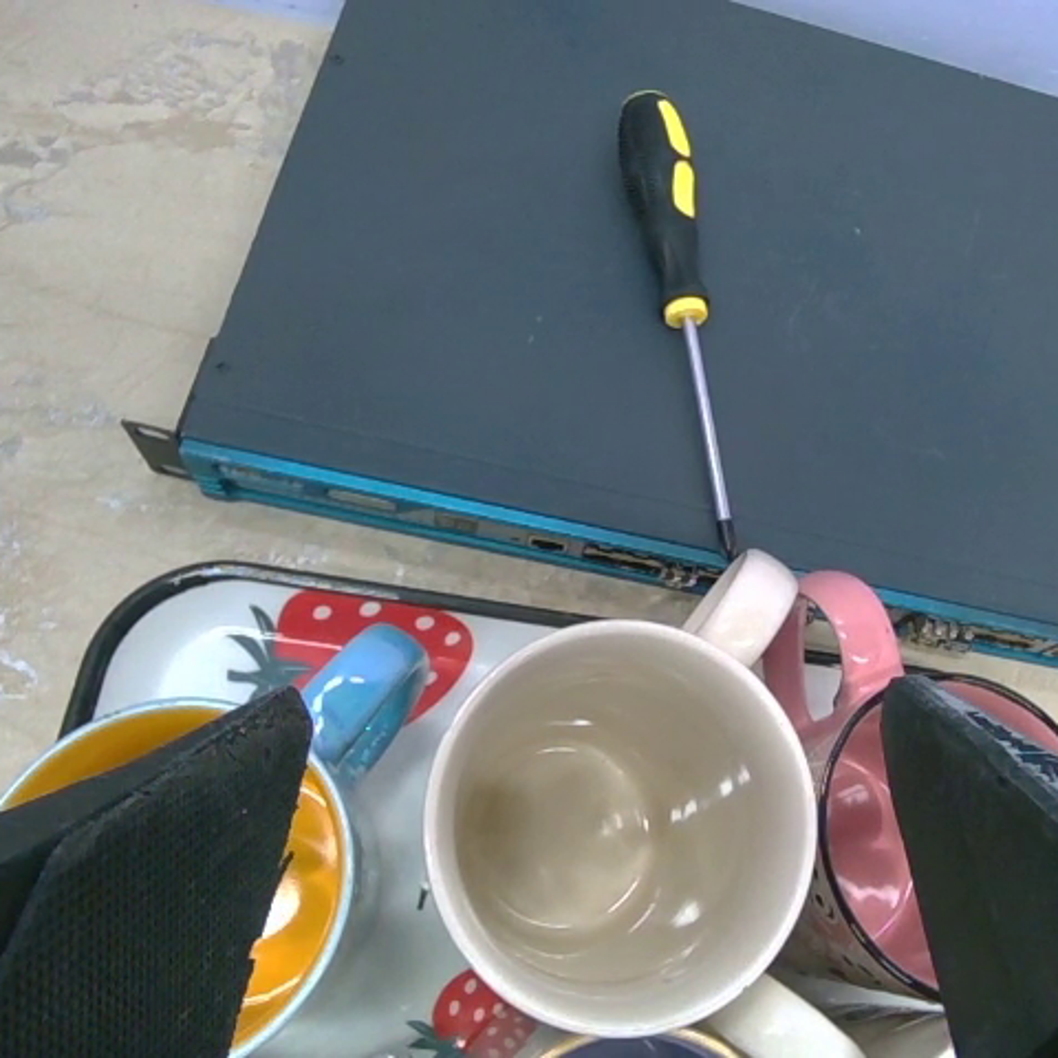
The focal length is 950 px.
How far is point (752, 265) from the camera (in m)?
0.399
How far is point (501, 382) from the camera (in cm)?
35.8
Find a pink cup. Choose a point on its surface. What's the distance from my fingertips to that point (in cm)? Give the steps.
Where the fingertips would meet: at (601, 699), depth ≈ 14.8 cm
Pink cup: at (860, 942), depth ≈ 23.0 cm
Ahead = object depth − fingertip depth = 23.0 − 14.8 = 8.2 cm
Right of the fingertips ≈ 5.9 cm
Down from the fingertips ≈ 7.3 cm
Straight-line distance = √(ahead² + right² + down²) = √(8.2² + 5.9² + 7.3²) = 12.5 cm
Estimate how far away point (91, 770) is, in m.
0.224
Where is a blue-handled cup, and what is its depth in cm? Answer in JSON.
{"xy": [360, 695], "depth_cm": 25.3}
